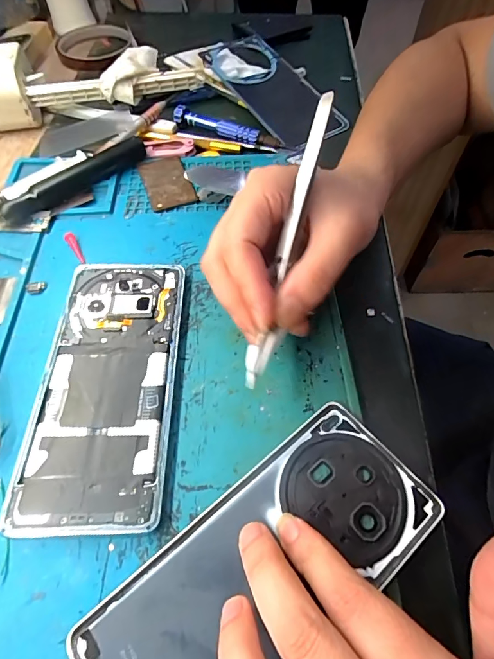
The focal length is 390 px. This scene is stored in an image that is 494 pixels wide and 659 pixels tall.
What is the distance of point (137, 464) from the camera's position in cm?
19.8

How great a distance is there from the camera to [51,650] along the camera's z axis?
16.5 centimetres

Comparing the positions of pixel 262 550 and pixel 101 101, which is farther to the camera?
pixel 101 101

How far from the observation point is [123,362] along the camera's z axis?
229mm

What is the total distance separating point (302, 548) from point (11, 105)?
15.98 inches

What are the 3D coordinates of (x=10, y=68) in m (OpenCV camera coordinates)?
(-0.200, -0.221, 0.336)

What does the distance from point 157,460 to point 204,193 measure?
0.209m

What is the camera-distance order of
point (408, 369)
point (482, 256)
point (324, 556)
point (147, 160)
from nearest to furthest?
point (324, 556), point (408, 369), point (147, 160), point (482, 256)

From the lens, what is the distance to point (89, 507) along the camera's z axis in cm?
18.7

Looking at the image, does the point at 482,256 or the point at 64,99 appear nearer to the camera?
the point at 64,99

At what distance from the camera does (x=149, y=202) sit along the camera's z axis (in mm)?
313

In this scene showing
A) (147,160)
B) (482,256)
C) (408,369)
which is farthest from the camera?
(482,256)

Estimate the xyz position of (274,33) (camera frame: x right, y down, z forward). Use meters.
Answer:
(0.032, -0.338, 0.447)

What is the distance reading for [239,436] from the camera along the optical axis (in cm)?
21.3

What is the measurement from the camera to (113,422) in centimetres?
20.9

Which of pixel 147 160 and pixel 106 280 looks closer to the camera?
pixel 106 280

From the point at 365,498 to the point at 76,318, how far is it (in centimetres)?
19.5

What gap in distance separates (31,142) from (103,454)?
1.034ft

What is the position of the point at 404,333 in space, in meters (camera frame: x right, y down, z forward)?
(0.101, 0.002, 0.250)

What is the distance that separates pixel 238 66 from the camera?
1.319 ft

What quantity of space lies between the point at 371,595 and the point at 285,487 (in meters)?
0.063

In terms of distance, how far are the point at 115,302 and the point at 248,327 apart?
0.096m

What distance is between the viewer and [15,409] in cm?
22.3
